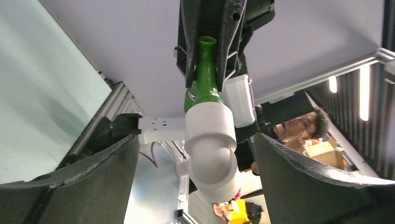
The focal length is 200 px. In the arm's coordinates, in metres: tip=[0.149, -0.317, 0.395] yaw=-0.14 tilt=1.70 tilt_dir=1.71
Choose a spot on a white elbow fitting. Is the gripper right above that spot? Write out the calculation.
White elbow fitting: at (210, 140)
Spot straight below the gripper: (195, 136)
Offset right in the image ≈ -0.003 m
Offset up in the image ≈ -0.015 m
Image right, in the arm's axes = (cos(yaw), sin(yaw)) = (cos(-0.14), sin(-0.14)) = (0.990, -0.140)
Image up, in the arm's axes = (-sin(yaw), cos(yaw)) = (0.140, 0.990)
Move = offset right × image right + offset up × image up = -0.003 × (0.990, -0.140) + (-0.015) × (0.140, 0.990) = (-0.005, -0.014) m
Target = tip + move = (0.149, -0.317) + (-0.005, -0.014) = (0.144, -0.331) m
Length of the move = √((-0.005)² + (-0.014)²) = 0.015 m
Lined up (within 0.02 m)? 0.015 < 0.02, so yes
